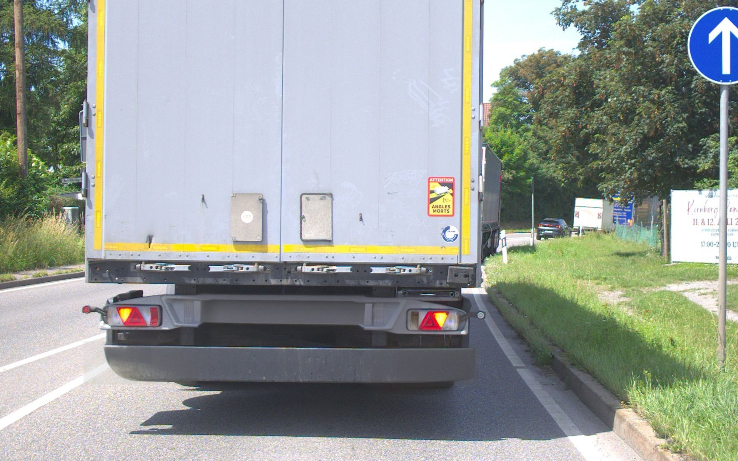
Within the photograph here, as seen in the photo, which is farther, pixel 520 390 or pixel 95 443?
pixel 520 390

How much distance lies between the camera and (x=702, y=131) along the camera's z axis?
35.5m

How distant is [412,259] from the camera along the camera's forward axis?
27.3 ft

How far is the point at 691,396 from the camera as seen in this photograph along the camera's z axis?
8.85 metres

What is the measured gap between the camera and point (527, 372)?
1255cm

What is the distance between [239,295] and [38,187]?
24116 millimetres

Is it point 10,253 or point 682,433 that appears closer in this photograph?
point 682,433

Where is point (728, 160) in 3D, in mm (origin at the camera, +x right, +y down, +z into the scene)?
(9445, -1811, 34597)

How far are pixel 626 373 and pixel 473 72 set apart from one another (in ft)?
11.1

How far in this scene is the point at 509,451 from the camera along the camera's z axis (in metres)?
8.41

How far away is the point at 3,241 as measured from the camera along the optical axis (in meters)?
26.9

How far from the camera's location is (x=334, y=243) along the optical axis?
8.60m

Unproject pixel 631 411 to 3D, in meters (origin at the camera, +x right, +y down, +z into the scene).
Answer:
(1.82, 1.25, 9.16)

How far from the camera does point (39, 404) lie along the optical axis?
33.1 ft

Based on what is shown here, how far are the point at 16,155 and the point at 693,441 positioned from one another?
1090 inches

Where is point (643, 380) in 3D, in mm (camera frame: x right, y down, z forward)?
(2088, 1132, 10042)

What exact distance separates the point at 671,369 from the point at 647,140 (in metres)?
25.3

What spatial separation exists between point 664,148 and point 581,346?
23.5 metres

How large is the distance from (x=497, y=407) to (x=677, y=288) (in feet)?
49.7

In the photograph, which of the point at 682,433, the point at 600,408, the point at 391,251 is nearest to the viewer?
the point at 682,433

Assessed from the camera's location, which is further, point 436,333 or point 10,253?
point 10,253

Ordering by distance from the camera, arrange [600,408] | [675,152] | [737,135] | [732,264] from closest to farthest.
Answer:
[600,408] < [732,264] < [675,152] < [737,135]

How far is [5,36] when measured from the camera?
131 ft
